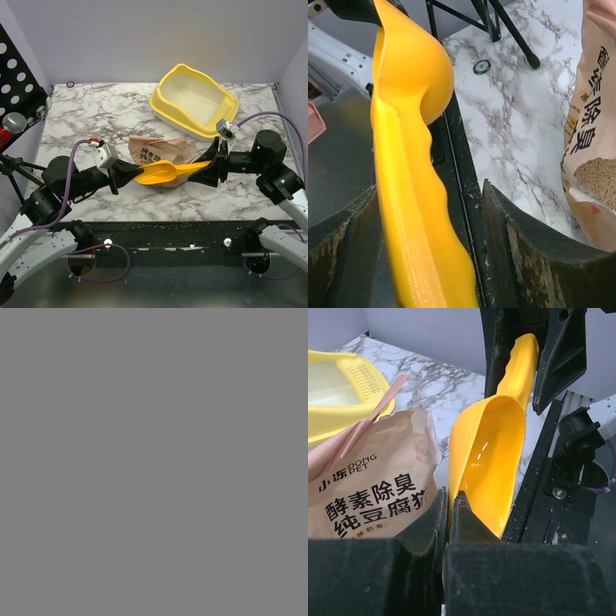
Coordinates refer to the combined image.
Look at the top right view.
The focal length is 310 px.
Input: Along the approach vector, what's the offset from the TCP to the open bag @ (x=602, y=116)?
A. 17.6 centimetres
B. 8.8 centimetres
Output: B.
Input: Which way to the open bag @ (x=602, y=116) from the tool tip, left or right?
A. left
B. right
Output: B.
